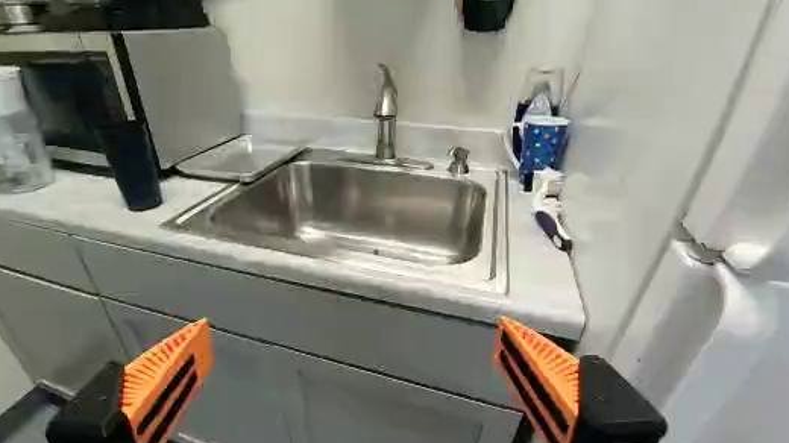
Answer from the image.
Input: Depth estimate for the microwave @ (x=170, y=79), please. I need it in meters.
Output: The estimated depth of the microwave @ (x=170, y=79) from the camera is 0.846 m.
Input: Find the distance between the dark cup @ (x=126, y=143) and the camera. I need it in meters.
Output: Measured from the camera, the dark cup @ (x=126, y=143) is 0.674 m away.
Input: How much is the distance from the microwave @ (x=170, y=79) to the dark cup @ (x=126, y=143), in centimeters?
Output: The Euclidean distance from the microwave @ (x=170, y=79) to the dark cup @ (x=126, y=143) measures 26.4 cm.
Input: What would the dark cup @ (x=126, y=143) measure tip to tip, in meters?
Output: In the real world, the longest dimension of the dark cup @ (x=126, y=143) is about 0.171 m.
